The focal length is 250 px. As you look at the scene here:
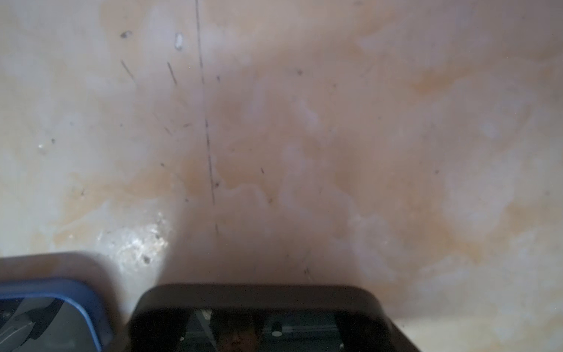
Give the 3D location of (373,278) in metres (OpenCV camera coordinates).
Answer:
(0.034, 0.036, 0.098)

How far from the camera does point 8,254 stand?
0.262 feet

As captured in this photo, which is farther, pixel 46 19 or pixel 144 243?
pixel 144 243

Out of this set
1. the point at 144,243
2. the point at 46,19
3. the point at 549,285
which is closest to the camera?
the point at 46,19

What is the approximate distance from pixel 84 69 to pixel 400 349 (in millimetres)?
113

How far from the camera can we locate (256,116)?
0.076m

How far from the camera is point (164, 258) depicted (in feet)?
0.285

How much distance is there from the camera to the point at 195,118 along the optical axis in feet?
0.244

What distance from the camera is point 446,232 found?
3.76 inches

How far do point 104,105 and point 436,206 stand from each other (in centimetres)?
11.3

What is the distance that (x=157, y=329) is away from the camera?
0.073 m

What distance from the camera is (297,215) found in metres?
0.087

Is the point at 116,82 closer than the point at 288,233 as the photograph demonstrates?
Yes

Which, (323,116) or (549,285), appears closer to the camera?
(323,116)

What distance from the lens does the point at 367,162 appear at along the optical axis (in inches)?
3.33

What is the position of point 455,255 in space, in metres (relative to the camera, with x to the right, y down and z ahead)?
(0.063, 0.027, 0.099)

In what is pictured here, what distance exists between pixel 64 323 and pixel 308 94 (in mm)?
112

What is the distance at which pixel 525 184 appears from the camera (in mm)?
93

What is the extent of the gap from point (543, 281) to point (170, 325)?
139 millimetres

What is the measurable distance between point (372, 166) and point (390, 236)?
2.6 centimetres

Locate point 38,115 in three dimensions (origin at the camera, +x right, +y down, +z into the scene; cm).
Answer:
(-7.4, -1.7, 6.9)

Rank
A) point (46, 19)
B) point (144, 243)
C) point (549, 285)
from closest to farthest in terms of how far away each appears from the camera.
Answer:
1. point (46, 19)
2. point (144, 243)
3. point (549, 285)

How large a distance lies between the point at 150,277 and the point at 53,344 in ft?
0.136
